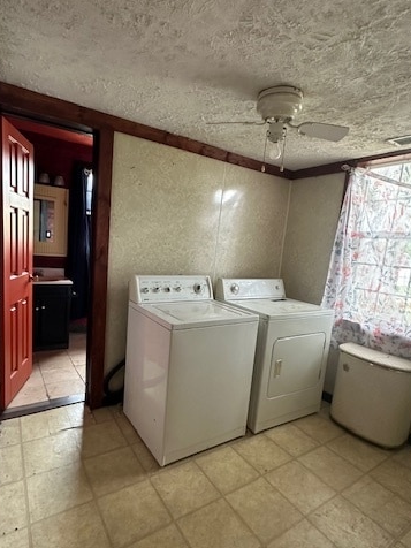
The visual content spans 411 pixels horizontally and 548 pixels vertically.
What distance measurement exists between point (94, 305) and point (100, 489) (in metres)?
1.17

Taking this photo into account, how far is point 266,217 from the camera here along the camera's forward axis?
3.11 metres

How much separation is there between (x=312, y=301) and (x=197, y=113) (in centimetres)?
198

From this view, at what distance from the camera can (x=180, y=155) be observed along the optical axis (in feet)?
8.02

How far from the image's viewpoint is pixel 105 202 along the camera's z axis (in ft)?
6.98

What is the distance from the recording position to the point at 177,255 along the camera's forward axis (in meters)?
2.54

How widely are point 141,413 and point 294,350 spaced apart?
1.23 metres

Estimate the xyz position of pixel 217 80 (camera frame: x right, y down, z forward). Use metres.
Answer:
(0.05, -0.97, 1.56)

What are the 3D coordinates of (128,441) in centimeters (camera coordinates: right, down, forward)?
(-54, 116, 196)

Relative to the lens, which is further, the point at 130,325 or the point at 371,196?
the point at 371,196

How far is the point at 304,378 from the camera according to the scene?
2.43 meters

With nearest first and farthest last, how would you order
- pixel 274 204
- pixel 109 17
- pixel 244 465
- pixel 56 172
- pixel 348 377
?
pixel 109 17
pixel 244 465
pixel 348 377
pixel 274 204
pixel 56 172

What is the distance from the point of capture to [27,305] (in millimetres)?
2443

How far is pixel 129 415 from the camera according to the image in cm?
219

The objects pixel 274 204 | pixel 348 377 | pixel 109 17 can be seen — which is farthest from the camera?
pixel 274 204

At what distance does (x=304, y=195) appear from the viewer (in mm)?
3118

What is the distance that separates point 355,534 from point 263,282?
1.91 metres

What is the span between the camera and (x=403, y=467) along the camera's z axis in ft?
6.69

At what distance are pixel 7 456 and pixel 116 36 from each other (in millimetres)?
2300

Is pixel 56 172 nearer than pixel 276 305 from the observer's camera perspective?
No

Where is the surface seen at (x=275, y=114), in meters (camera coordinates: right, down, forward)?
(0.36, -0.84, 1.66)

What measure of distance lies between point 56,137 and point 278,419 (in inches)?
140

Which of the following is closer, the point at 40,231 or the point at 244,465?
the point at 244,465
